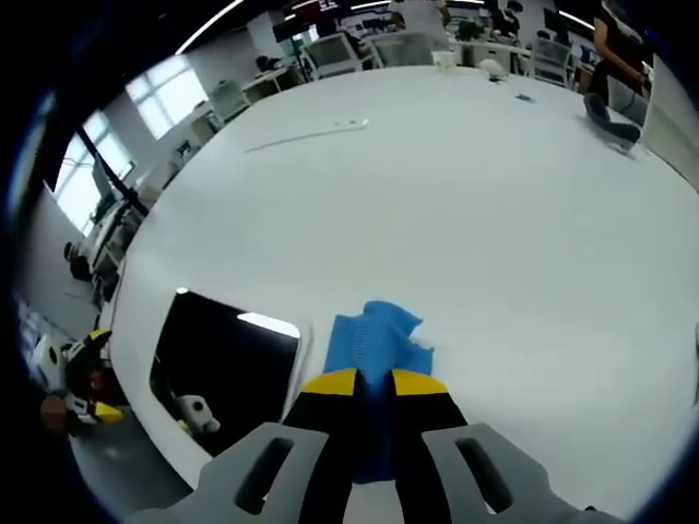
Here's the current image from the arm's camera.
depth to the blue cleaning cloth at pixel (377,344): 4 inches
range to pixel (303,182): 12 inches
additional distance pixel (416,76) beyond pixel (424,385): 17 inches
more distant: pixel (356,364) or pixel (239,191): pixel (239,191)
